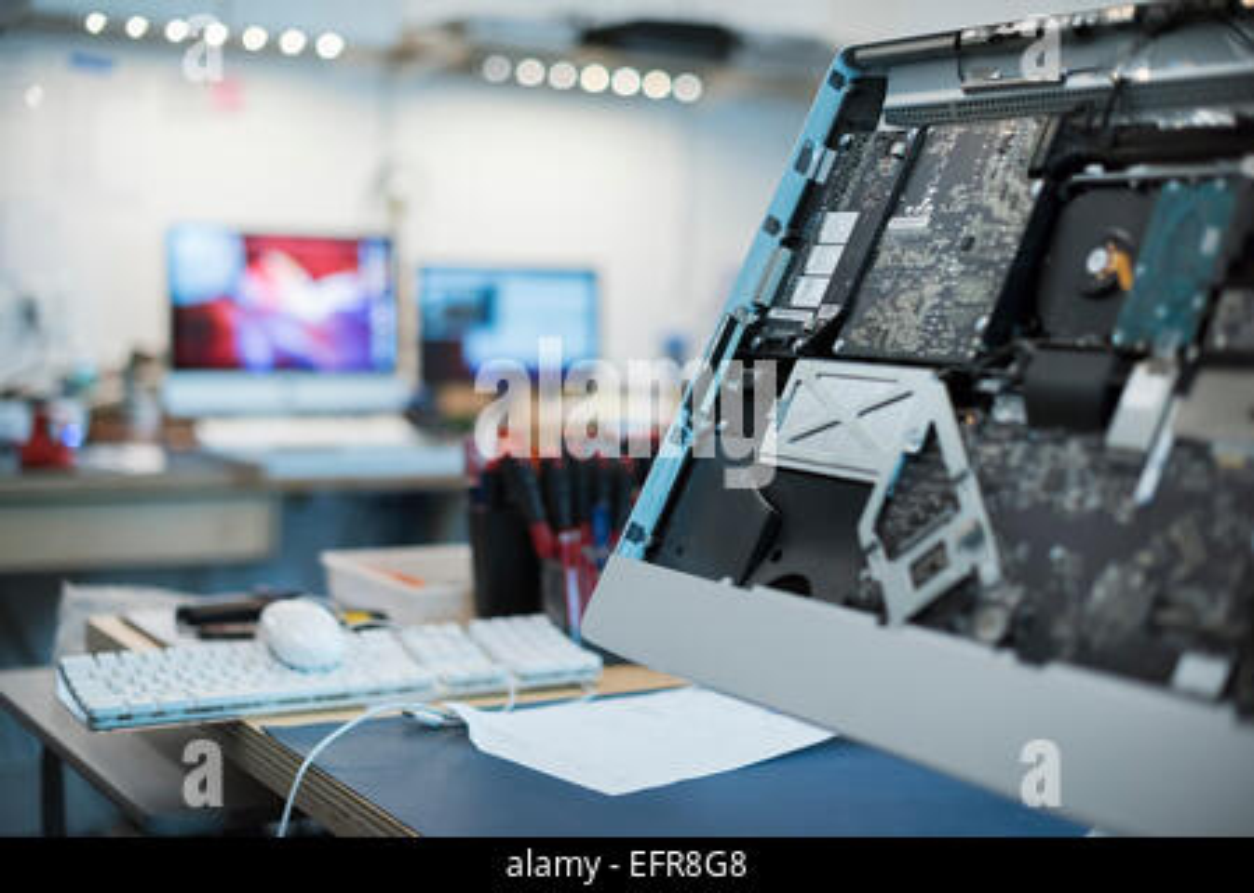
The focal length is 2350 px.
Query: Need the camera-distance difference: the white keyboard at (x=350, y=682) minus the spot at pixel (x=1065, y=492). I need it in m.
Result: Around 0.29 m deeper.
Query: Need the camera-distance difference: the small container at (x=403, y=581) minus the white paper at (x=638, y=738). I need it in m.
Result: Around 0.37 m deeper.
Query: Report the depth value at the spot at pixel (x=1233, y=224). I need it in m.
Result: 1.53 m or so.
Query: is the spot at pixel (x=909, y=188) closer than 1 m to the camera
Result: no
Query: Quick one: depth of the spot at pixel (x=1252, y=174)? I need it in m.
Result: 1.54 m or so.
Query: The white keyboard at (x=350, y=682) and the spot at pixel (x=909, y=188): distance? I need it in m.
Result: The distance is about 0.58 m.
